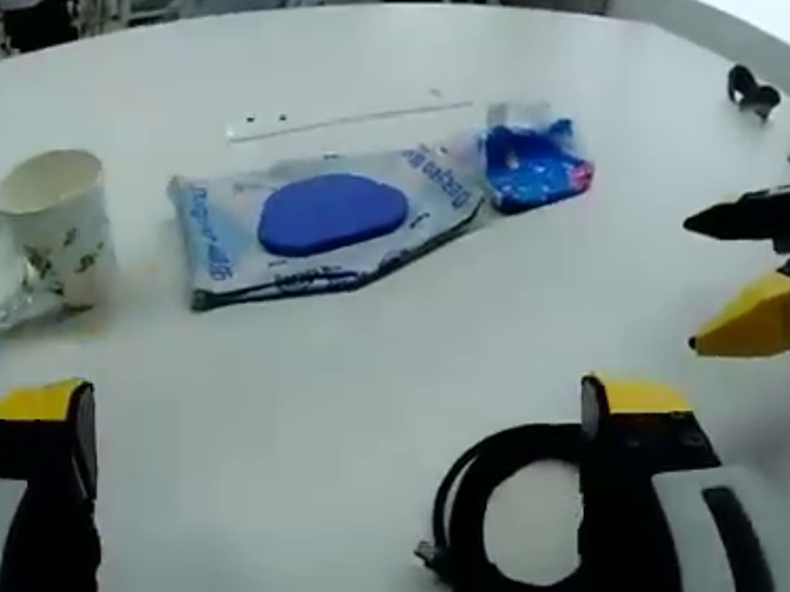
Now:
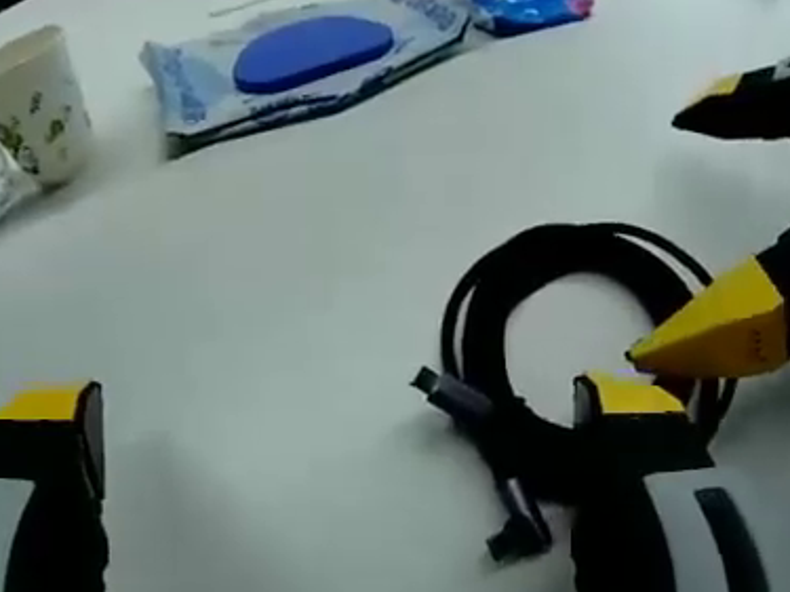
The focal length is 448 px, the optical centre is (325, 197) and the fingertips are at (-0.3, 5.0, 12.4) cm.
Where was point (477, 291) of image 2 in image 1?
[466, 474]
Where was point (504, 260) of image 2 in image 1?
[489, 450]
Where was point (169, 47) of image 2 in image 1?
[195, 184]
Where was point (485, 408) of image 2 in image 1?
[462, 560]
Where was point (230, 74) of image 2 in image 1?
[255, 231]
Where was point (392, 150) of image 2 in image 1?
[403, 337]
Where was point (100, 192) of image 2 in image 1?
[123, 328]
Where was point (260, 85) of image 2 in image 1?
[284, 248]
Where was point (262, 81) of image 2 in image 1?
[286, 244]
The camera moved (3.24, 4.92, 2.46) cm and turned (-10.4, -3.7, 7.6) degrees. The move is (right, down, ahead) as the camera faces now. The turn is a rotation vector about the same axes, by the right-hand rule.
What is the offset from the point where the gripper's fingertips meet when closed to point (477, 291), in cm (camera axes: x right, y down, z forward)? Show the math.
Match in image 1: (466, 474)
Lens distortion: too large to triangulate
Depth by eye ~ 14.9 cm
Right of the camera ~ 5.3 cm
Down from the camera ~ 3.3 cm
From the fingertips = (right, down, depth) - fingertips = (5.3, 3.3, 14.9) - (-0.3, 5.0, 12.4) = (5.6, -1.7, 2.5) cm
Between the fingers? no
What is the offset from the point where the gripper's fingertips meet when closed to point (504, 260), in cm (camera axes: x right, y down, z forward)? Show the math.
Match in image 1: (489, 450)
Lens distortion: too large to triangulate
Depth by eye ~ 15.8 cm
Right of the camera ~ 6.7 cm
Down from the camera ~ 2.3 cm
From the fingertips = (right, down, depth) - fingertips = (6.7, 2.3, 15.8) - (-0.3, 5.0, 12.4) = (7.0, -2.7, 3.4) cm
Between the fingers? no
